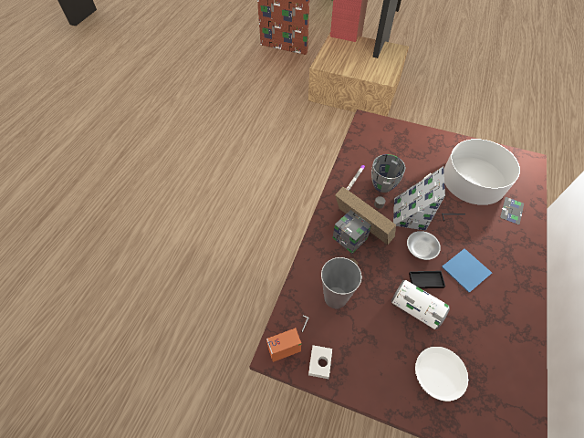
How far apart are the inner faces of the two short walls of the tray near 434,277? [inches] 3.1 inches.
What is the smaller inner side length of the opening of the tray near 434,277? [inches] 1.6 inches.
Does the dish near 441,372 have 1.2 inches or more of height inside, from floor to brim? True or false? False.
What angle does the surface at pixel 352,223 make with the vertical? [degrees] 90°.
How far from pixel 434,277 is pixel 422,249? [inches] 3.3 inches.
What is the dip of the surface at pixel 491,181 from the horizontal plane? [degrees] 0°.
